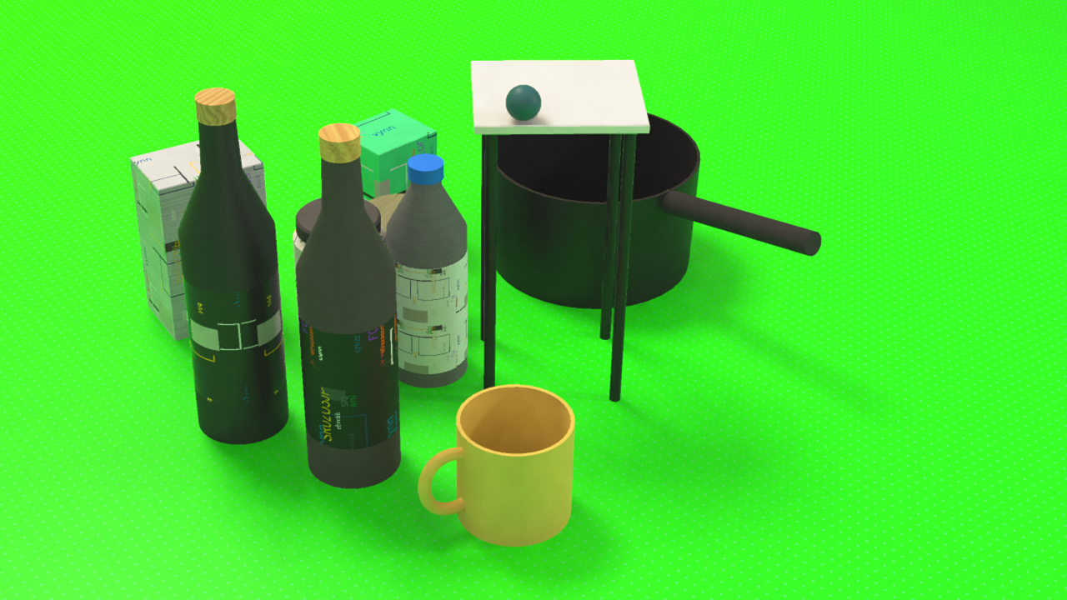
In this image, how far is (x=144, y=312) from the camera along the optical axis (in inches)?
62.06

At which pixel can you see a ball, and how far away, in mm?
(523,102), 1304 mm

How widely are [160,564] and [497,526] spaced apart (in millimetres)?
256

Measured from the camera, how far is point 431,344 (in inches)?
57.54

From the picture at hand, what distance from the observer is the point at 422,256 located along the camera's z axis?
4.636ft

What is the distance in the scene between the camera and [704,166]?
1837 millimetres

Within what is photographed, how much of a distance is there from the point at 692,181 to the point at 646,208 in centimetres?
6.3

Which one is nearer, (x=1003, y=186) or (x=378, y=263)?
(x=378, y=263)

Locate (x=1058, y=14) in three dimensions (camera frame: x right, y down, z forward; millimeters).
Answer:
(676, -368, 2200)

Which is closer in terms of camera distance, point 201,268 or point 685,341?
point 201,268

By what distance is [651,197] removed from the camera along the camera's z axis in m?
1.544

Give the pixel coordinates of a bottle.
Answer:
[429, 278]

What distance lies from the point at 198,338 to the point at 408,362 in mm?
195

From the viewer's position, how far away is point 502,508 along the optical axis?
4.250ft

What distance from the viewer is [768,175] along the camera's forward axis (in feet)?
5.979

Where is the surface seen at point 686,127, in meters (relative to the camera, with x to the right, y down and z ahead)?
(0.171, -0.193, 1.911)

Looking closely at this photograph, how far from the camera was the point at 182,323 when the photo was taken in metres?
1.533

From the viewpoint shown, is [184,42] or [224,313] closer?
[224,313]

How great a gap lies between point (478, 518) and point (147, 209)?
0.428 m
